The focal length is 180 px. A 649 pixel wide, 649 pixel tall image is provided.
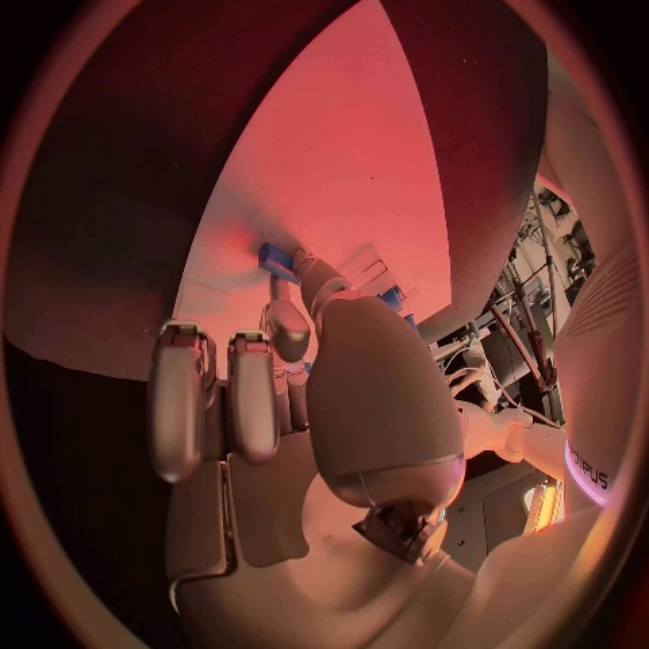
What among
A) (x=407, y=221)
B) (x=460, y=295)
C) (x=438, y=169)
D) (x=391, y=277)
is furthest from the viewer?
(x=460, y=295)

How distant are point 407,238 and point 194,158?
0.514 ft

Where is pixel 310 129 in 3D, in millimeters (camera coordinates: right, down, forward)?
(-4, -72, 65)

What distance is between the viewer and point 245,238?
103 mm

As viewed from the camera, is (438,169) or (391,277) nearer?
(438,169)

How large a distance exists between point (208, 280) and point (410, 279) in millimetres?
202

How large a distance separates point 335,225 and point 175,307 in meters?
0.142

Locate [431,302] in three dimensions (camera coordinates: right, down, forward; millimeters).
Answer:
(191, -29, 272)

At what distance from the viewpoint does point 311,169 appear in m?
0.081

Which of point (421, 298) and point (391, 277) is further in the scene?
point (421, 298)

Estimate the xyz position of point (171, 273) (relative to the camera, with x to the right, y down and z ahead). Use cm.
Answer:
(-10.8, -2.9, 10.4)

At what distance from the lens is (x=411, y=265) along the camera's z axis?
6.75 inches

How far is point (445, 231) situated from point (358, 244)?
95 mm

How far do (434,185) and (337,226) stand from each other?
7.8 cm

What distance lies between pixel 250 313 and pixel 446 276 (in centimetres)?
25.5

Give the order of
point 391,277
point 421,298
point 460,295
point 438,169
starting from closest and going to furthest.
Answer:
point 438,169, point 391,277, point 421,298, point 460,295

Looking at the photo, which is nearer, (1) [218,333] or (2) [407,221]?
(2) [407,221]

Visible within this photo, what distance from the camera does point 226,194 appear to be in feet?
0.255

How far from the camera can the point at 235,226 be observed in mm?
94

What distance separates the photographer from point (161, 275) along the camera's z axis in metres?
0.101

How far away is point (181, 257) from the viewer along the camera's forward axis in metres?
0.098

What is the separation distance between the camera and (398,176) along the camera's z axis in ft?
0.303

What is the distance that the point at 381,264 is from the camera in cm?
13.9
